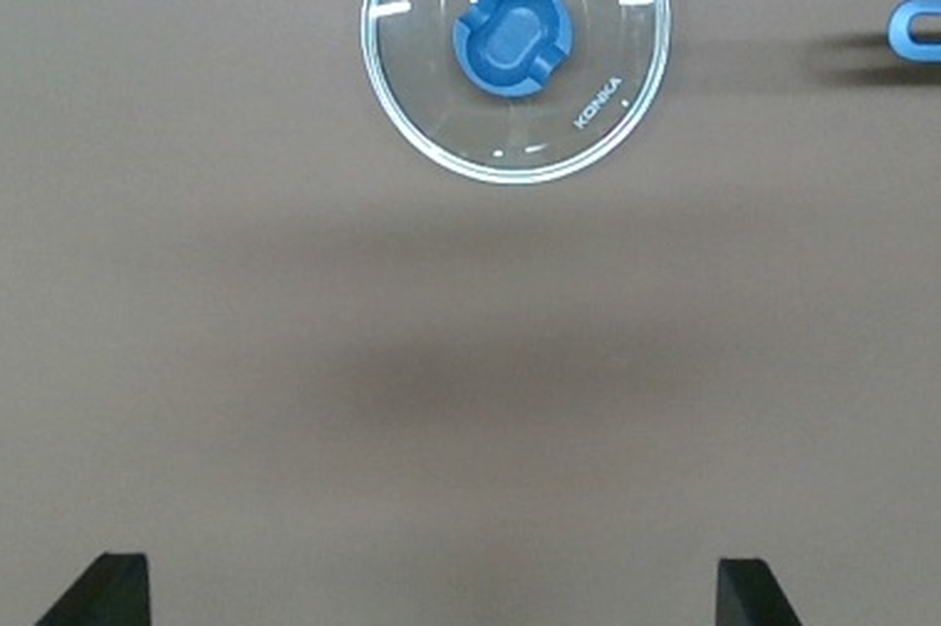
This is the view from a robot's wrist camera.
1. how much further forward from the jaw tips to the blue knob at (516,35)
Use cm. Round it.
around 34 cm
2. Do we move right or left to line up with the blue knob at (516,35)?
right
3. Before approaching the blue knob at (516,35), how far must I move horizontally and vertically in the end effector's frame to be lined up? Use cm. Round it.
2 cm right; 12 cm up
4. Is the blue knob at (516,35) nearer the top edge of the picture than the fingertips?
yes
